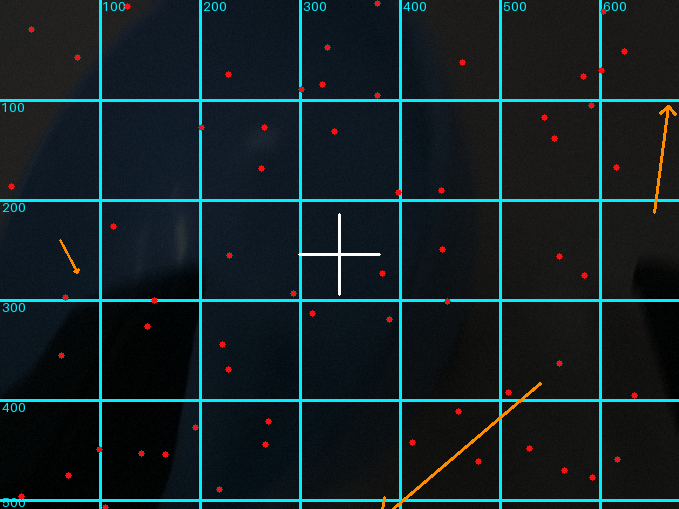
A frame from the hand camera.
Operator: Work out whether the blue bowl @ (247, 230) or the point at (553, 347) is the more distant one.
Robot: the blue bowl @ (247, 230)
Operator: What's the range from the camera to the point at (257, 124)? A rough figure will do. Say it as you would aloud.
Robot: eighteen centimetres
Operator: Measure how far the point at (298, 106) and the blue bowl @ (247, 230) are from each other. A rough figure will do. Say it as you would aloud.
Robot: four centimetres
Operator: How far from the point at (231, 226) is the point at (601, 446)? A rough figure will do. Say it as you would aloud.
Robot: eleven centimetres
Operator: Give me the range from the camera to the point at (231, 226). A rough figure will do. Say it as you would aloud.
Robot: eighteen centimetres
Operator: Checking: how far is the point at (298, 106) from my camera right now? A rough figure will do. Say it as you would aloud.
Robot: seventeen centimetres
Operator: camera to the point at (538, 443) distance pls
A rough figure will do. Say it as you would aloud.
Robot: thirteen centimetres
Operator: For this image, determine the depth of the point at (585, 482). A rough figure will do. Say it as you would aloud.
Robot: twelve centimetres
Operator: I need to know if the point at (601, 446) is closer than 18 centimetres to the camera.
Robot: yes
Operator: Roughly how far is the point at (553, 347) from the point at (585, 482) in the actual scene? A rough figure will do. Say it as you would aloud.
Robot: three centimetres
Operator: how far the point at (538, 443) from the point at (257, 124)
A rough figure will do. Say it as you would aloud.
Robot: eleven centimetres
